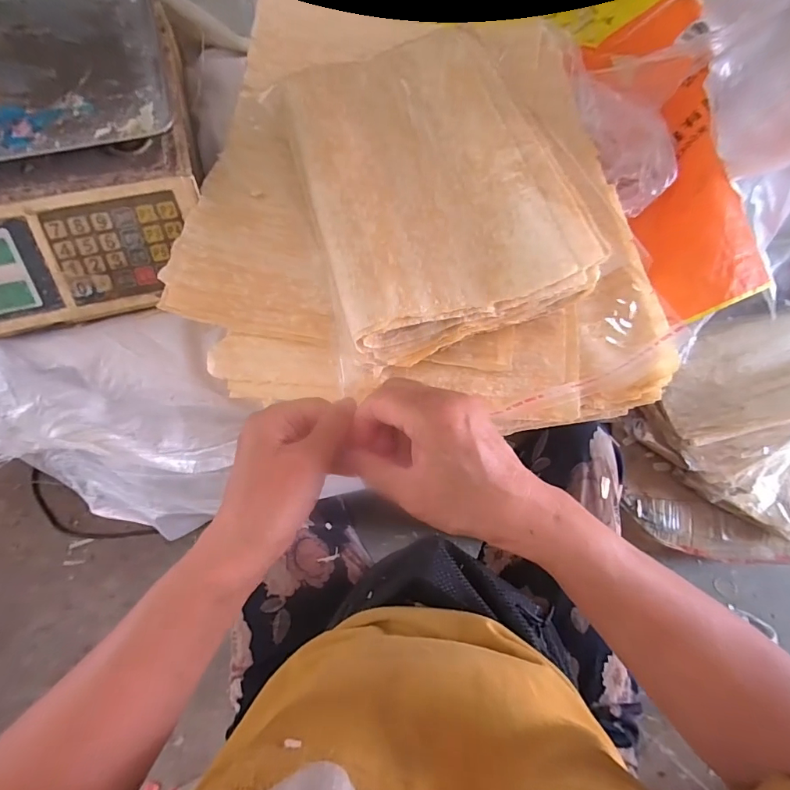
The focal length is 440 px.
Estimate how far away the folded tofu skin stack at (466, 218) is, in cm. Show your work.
Edges: (392, 48), (496, 329)
Physical span ≈ 24.6 cm
Span in the image = √((496 - 392)² + (329 - 48)²) = 300 px
Depth = focal length · physical span / span in the image = 440 · 24.6 / 300 = 36.1 cm
